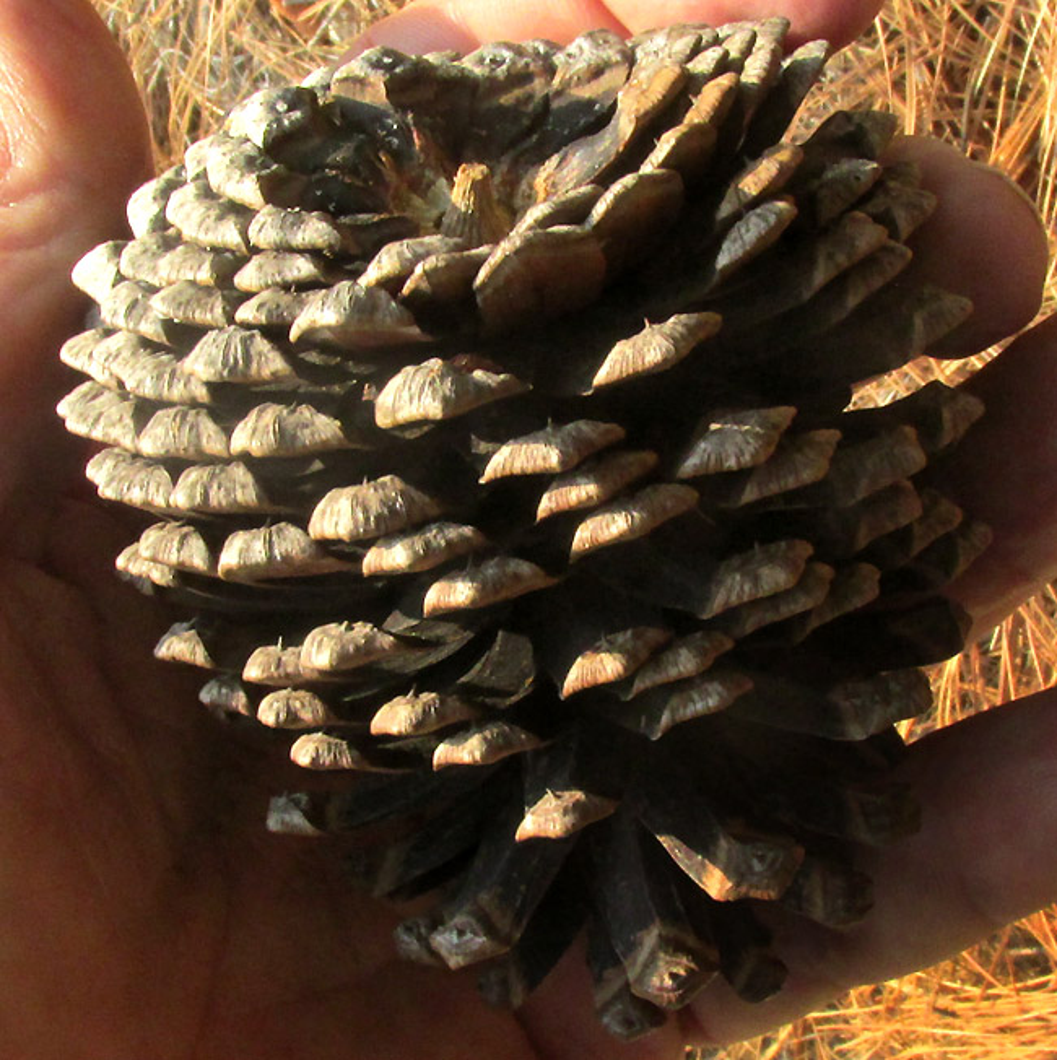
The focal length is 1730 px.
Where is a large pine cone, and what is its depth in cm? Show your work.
Position in the image: (550, 483)
Endpoints: (371, 52), (761, 995)
Size in the image = √((761 - 371)² + (995 - 52)²) = 1020 px
Physical size ≈ 9.2 cm
Distance = focal length · physical size / size in the image = 1730 · 9.2 / 1020 = 15.6 cm
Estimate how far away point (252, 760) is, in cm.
21.1
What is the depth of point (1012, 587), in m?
0.202
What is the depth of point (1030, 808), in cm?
19.9
